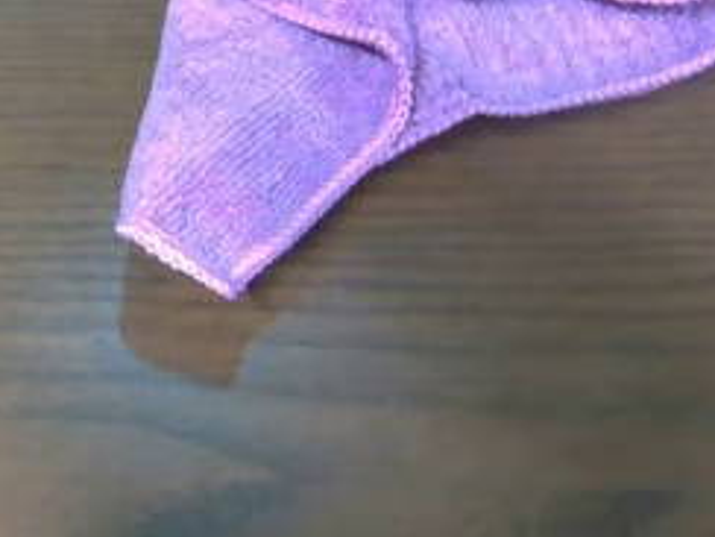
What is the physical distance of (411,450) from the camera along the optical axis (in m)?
0.196

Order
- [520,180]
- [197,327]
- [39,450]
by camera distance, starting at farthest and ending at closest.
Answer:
[520,180], [197,327], [39,450]

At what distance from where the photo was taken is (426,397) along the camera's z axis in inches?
7.97

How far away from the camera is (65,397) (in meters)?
0.188

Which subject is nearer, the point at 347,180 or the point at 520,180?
the point at 347,180

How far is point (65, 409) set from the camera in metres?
0.187

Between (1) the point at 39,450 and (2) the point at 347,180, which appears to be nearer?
(1) the point at 39,450

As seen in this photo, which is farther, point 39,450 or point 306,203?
point 306,203

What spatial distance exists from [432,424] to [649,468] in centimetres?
4.4

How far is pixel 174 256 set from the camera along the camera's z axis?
0.617 ft

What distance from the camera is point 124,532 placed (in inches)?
6.92

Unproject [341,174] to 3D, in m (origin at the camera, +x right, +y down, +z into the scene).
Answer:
(-0.004, -0.020, 0.215)

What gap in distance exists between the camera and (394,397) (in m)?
0.201

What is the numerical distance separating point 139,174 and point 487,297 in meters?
0.081

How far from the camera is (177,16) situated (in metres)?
0.225

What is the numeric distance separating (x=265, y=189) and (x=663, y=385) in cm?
9.3

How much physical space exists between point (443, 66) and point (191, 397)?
104mm

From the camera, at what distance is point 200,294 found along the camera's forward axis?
0.677 ft

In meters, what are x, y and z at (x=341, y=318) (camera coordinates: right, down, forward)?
(-0.004, 0.011, 0.209)

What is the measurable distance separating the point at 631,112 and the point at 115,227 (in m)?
0.130

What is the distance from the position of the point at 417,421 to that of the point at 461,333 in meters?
0.023

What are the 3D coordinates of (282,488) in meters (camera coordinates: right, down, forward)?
(-0.015, 0.043, 0.186)

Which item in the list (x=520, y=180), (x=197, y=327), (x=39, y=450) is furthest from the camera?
(x=520, y=180)
